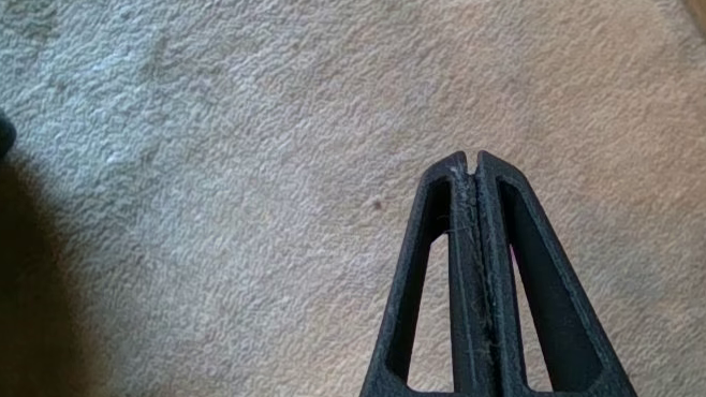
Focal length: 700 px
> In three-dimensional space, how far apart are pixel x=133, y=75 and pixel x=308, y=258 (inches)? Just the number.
8.8
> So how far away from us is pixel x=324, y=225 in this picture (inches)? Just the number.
24.7
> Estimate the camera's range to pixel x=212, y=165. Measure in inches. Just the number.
25.0
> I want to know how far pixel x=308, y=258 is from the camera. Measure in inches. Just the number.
24.7
